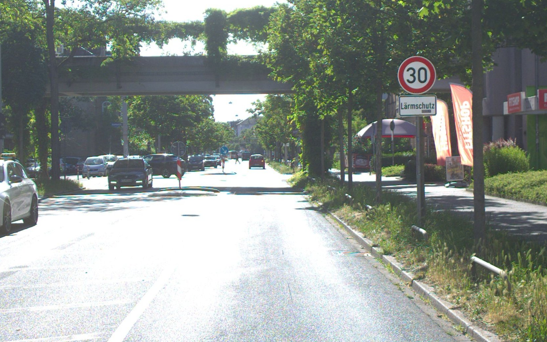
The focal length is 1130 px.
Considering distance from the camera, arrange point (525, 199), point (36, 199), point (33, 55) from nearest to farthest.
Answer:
point (36, 199), point (525, 199), point (33, 55)

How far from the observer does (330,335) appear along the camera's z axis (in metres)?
10.1

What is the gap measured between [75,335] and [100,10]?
39.1 metres

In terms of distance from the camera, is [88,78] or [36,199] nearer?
[36,199]

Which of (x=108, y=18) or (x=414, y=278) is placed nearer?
(x=414, y=278)

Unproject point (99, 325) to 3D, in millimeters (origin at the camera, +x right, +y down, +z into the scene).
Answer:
(-1590, 1408, 10339)

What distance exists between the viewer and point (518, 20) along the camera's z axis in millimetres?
13665

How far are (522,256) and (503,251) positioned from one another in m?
0.35

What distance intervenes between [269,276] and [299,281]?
65 centimetres

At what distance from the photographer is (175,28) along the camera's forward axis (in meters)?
51.6

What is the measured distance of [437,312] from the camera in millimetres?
11777

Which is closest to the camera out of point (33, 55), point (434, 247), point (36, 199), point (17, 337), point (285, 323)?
point (17, 337)

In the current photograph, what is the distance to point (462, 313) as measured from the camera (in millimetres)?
11254

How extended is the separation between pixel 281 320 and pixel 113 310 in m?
1.71

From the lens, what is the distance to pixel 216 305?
39.1 feet

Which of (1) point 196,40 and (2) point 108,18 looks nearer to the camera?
(2) point 108,18

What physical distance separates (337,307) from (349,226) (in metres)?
13.1

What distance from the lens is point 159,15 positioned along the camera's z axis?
48.9 m

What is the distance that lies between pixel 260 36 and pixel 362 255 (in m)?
42.4

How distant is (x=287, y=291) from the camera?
13.4 metres

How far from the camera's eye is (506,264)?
40.2 feet

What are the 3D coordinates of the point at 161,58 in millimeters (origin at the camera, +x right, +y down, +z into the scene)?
(-5482, -5479, 55247)

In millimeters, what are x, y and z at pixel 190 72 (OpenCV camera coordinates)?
(-4085, -4794, 55515)
